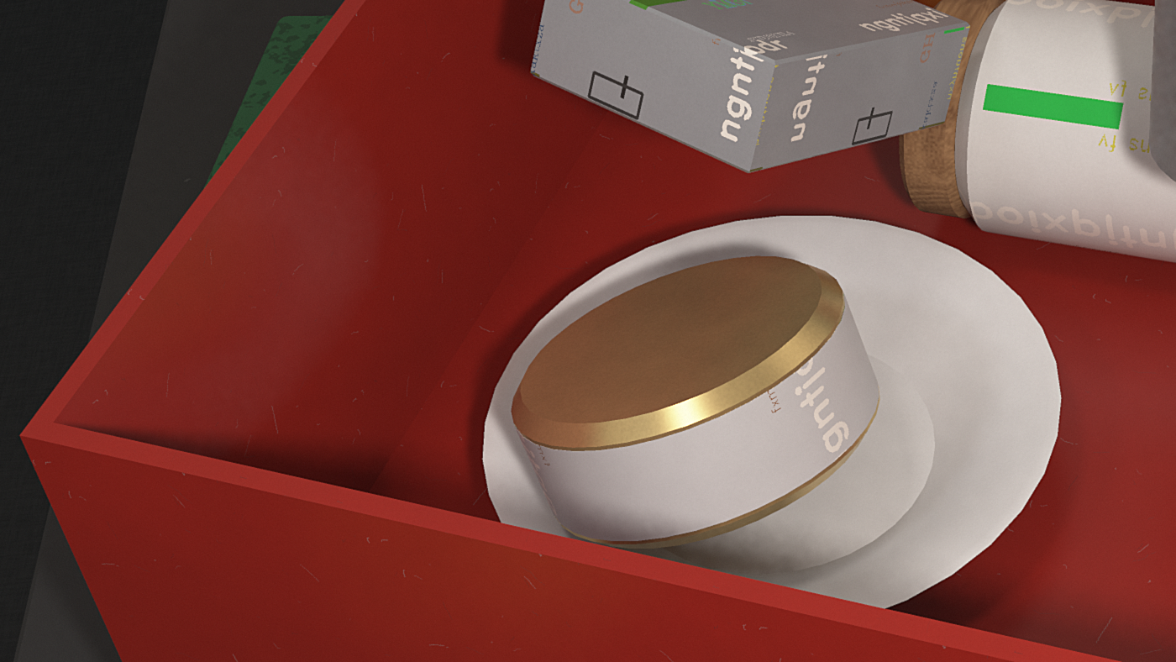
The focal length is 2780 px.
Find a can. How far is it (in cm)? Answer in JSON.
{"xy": [696, 402], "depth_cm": 63.0}
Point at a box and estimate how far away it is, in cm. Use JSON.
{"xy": [757, 70], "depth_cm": 63.6}
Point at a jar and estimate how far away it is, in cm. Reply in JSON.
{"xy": [1049, 128], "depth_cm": 69.7}
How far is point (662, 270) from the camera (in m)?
0.736
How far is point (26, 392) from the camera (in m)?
1.857
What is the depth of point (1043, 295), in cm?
72.8
